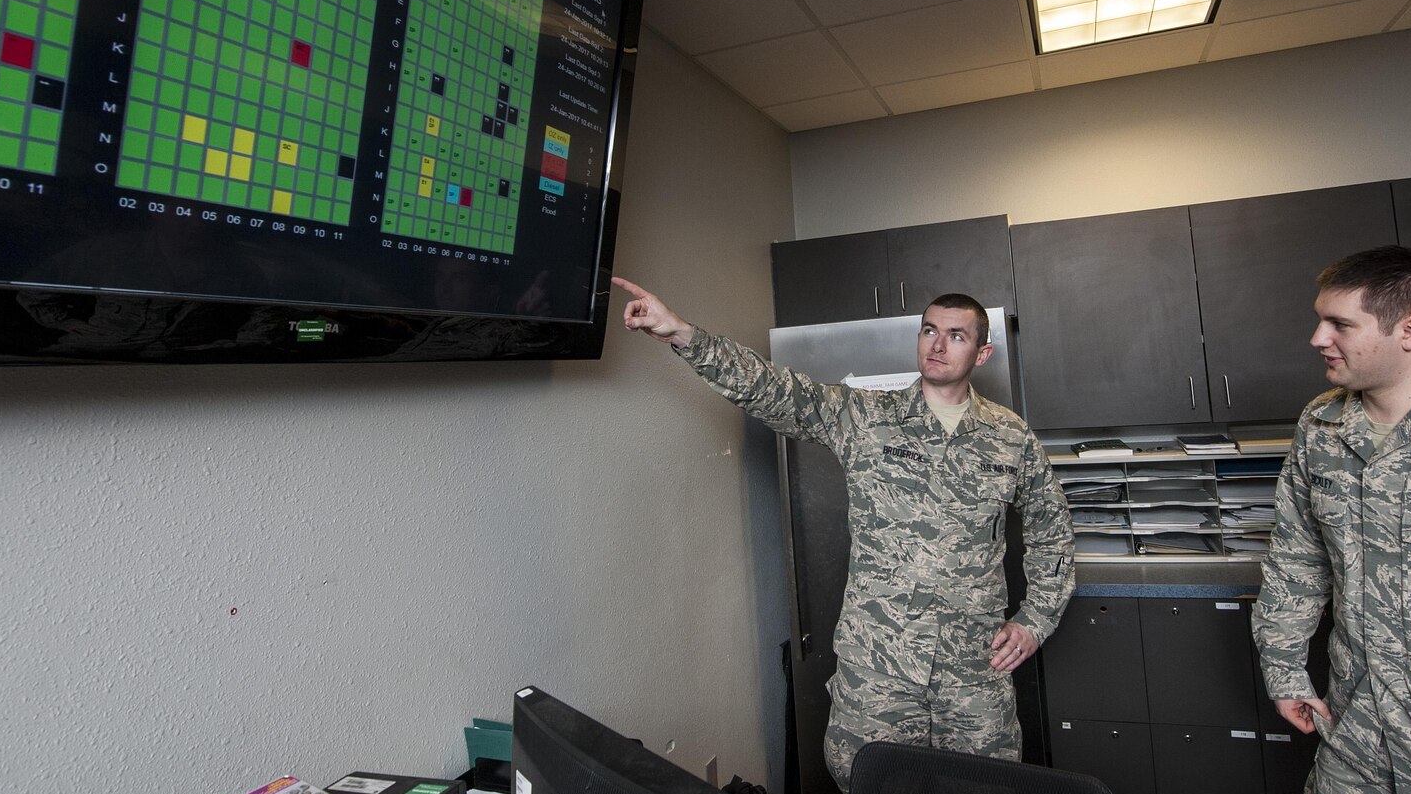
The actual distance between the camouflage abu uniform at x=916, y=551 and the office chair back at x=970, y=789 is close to 2 ft.
